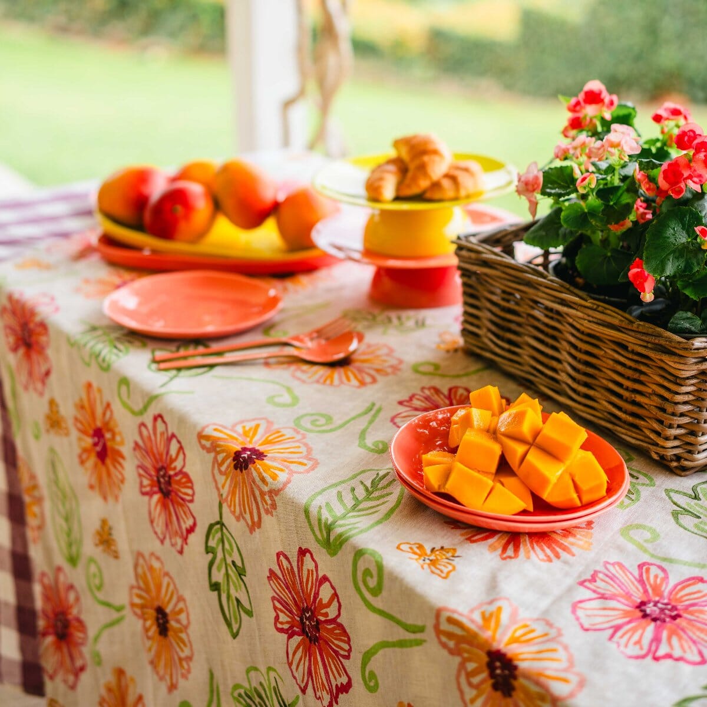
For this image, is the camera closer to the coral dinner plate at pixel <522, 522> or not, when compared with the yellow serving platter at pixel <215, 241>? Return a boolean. true
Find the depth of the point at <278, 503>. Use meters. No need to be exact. Roughly 1.02 meters.
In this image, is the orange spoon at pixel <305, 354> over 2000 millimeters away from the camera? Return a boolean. false
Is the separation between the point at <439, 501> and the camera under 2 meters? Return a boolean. true
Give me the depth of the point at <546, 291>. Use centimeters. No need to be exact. Maybe 109 centimeters.
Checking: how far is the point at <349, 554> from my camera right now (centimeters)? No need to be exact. Looks like 96 centimeters.
